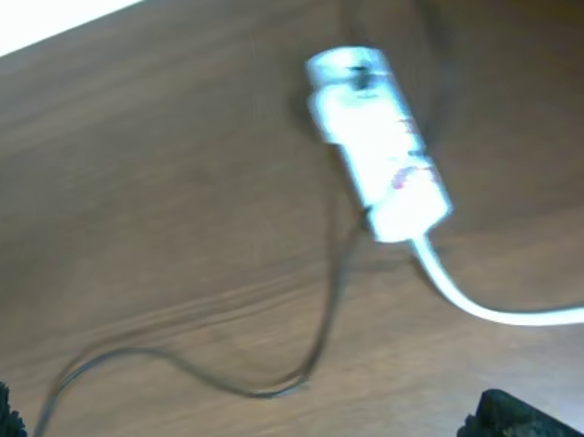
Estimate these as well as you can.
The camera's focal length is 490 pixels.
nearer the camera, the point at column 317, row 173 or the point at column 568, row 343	point at column 568, row 343
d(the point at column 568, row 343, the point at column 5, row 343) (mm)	525
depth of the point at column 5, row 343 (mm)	464
